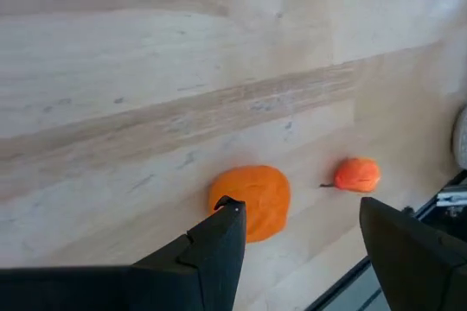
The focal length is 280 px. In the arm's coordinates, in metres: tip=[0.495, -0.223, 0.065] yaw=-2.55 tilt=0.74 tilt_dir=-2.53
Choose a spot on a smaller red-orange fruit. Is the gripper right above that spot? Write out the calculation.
Smaller red-orange fruit: pixel (357, 174)
Going straight down, the gripper lands at: (239, 176)
Gap right in the image: about 0.095 m
Gap up in the image: about -0.023 m
Image right, in the arm's axes = (cos(yaw), sin(yaw)) = (cos(-2.55), sin(-2.55)) = (-0.830, -0.558)
Image up, in the arm's axes = (-sin(yaw), cos(yaw)) = (0.558, -0.830)
Move = gap right * image right + gap up * image up = 0.095 * (-0.830, -0.558) + (-0.023) * (0.558, -0.830) = (-0.092, -0.034) m
Target = tip + move = (0.495, -0.223) + (-0.092, -0.034) = (0.403, -0.257) m
Length of the move = sqrt((-0.092)^2 + (-0.034)^2) = 0.098 m
Lined up (within 0.02 m)? 0.098 >= 0.02, so no
